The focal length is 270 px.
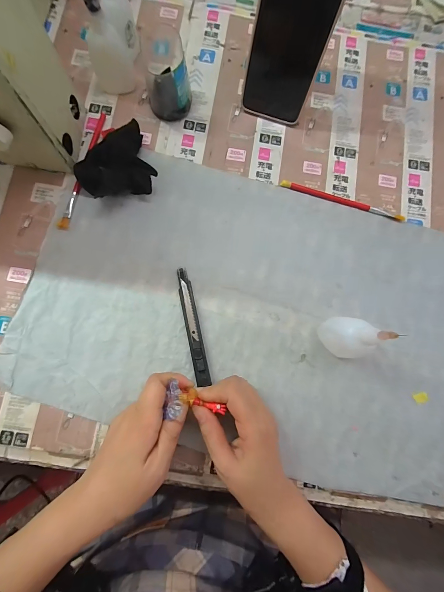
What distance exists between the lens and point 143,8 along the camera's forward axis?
36.0 centimetres

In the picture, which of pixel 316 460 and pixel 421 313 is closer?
pixel 316 460

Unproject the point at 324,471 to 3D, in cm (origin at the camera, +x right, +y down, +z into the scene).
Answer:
(10.6, 18.1, 27.9)

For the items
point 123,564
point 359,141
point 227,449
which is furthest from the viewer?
point 359,141

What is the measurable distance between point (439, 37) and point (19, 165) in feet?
1.90

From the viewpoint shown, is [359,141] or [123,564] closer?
[123,564]

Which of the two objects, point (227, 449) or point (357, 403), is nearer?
point (227, 449)

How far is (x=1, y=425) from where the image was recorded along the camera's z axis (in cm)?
26.9

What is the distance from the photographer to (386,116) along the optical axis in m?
0.36

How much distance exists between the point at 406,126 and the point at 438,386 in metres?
0.33

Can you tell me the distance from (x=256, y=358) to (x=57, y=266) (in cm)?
24.0

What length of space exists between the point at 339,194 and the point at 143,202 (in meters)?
0.24

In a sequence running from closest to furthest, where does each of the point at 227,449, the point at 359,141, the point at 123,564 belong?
the point at 227,449 < the point at 123,564 < the point at 359,141

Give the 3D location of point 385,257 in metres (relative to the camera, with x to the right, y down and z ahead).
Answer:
(0.197, -0.046, 0.327)

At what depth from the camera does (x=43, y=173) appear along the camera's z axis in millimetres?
322

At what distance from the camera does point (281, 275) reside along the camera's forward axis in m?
0.31

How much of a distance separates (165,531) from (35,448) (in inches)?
6.66

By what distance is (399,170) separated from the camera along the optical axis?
342 mm

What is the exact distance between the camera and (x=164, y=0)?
0.37m

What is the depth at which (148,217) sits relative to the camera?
12.49 inches

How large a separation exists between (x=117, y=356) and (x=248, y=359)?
0.454 ft

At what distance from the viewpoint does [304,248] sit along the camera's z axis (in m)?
0.32

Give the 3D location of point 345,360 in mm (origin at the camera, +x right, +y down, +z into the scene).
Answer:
(136, 72, 299)
